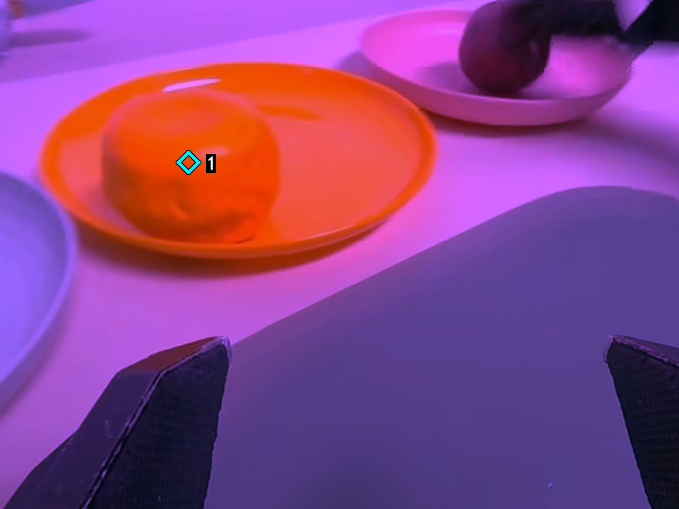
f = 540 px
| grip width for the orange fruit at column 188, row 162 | 7 cm |
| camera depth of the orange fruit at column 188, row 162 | 21 cm |
